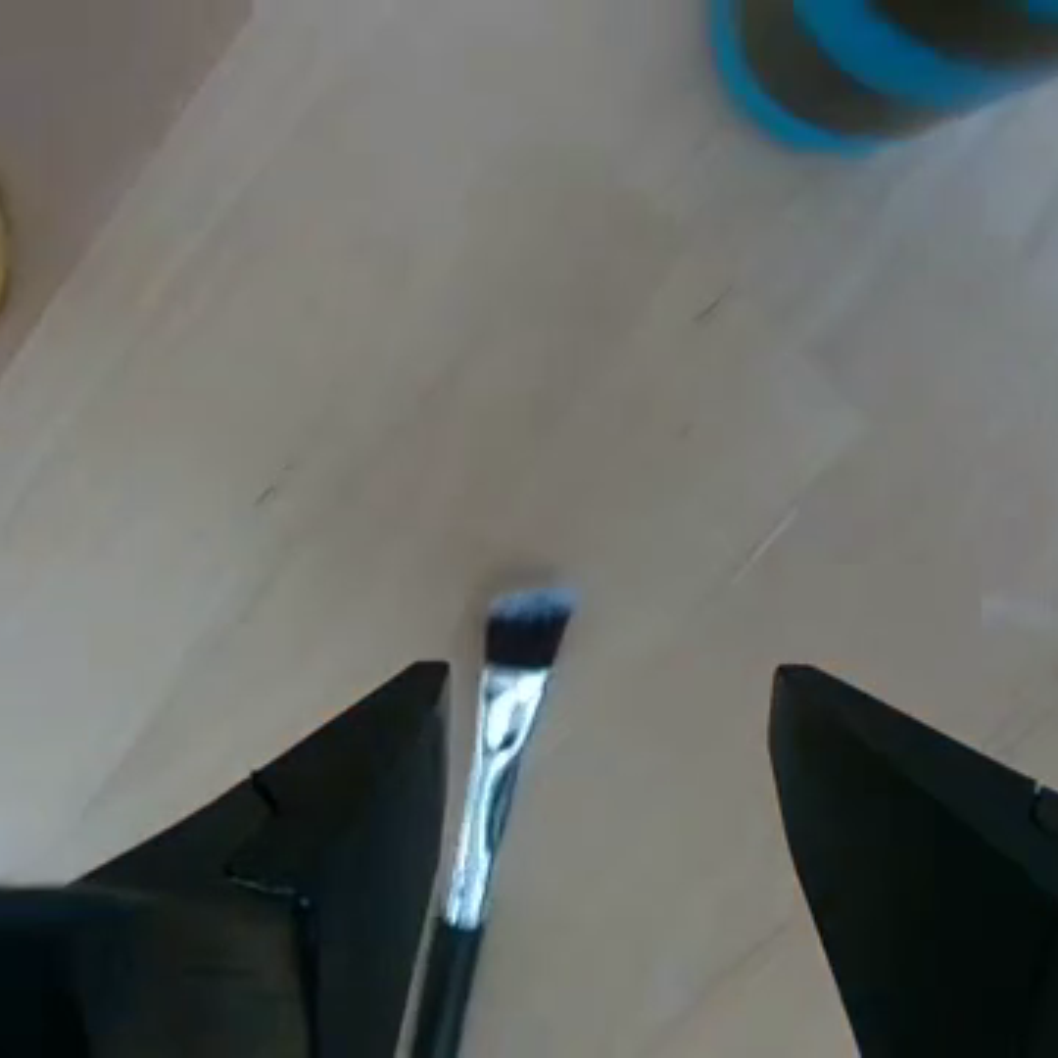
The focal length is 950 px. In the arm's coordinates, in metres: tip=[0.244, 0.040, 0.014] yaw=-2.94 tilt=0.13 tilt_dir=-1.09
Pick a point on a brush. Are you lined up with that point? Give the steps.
Brush: at (527, 618)
Going straight down, the gripper lands at: (598, 630)
Gap right in the image ≈ -0.010 m
Gap up in the image ≈ 0.002 m
Image right, in the arm's axes = (cos(yaw), sin(yaw)) = (cos(-2.94), sin(-2.94)) = (-0.980, -0.200)
Image up, in the arm's axes = (-sin(yaw), cos(yaw)) = (0.200, -0.980)
Move = gap right × image right + gap up × image up = -0.010 × (-0.980, -0.200) + 0.002 × (0.200, -0.980) = (0.010, 0.000) m
Goal = tip + move = (0.244, 0.040) + (0.010, 0.000) = (0.254, 0.040) m
Distance to move = √(0.010² + 0.000²) = 0.010 m
Lined up (within 0.02 m)? 0.010 < 0.02, so yes
